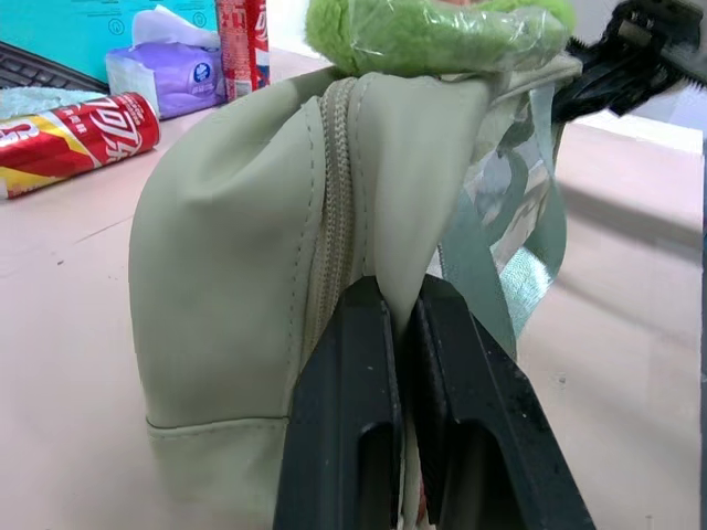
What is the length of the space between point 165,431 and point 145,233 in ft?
0.174

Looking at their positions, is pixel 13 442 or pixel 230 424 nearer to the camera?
pixel 230 424

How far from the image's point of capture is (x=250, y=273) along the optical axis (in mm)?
102

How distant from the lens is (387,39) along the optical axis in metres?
0.100

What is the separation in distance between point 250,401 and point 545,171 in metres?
0.172

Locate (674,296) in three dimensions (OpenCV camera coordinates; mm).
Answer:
(226, 22, 301)

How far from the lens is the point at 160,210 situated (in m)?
0.102

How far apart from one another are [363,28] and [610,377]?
231 millimetres

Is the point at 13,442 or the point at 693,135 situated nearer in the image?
the point at 13,442

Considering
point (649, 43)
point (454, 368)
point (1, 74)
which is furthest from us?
point (1, 74)

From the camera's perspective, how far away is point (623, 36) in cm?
25.0

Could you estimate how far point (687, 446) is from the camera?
0.209 meters

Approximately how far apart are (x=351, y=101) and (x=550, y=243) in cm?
16.2

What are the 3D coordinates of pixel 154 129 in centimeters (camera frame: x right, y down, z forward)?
(-18.5, -12.6, 40.1)

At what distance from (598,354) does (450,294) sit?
0.721ft

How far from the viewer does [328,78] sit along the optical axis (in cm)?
11.2

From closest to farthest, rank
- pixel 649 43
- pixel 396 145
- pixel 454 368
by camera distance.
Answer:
pixel 454 368, pixel 396 145, pixel 649 43

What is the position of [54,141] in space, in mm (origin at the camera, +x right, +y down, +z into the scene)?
(-237, -98, 340)

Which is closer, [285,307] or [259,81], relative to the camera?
[285,307]

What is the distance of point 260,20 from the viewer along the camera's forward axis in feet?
1.529

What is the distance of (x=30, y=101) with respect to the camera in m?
0.429

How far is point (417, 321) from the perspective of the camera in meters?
0.076

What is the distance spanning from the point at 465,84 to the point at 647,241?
336 millimetres
